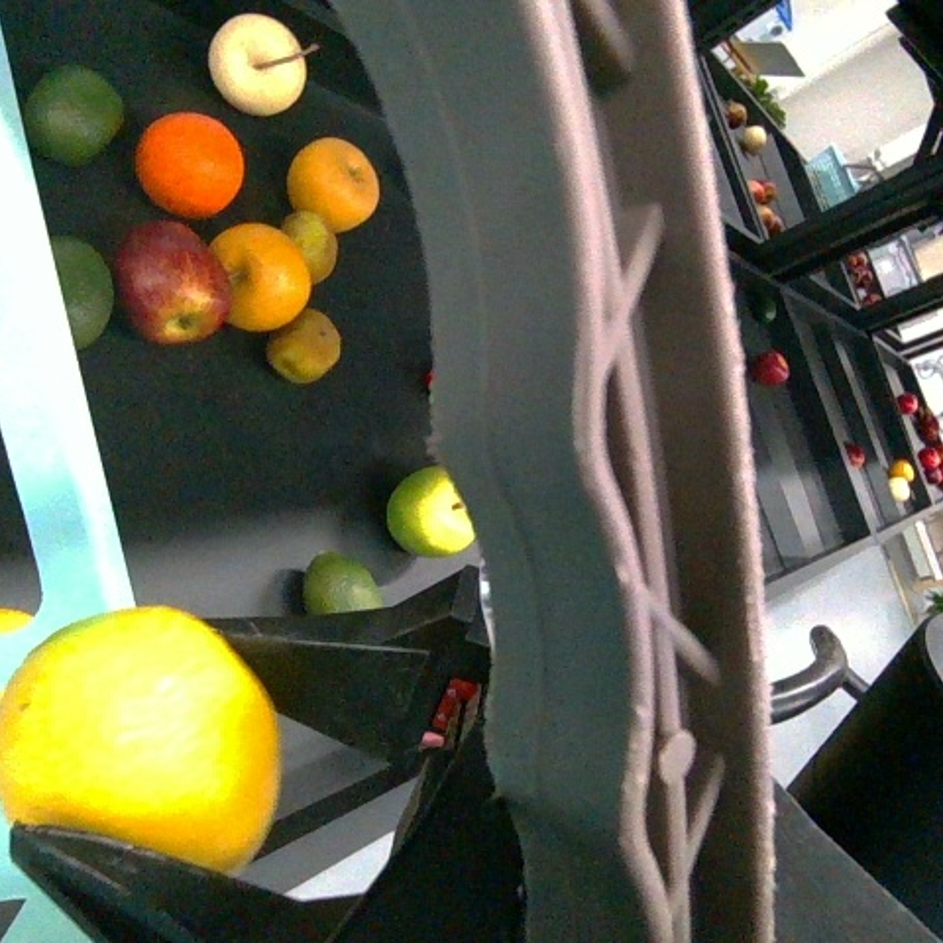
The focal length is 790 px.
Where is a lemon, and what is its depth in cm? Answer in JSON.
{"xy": [138, 731], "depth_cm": 13.9}
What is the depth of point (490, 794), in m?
0.069
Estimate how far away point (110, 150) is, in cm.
58.1
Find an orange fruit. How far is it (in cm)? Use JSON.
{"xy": [189, 162], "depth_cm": 57.3}
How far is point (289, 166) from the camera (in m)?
0.726
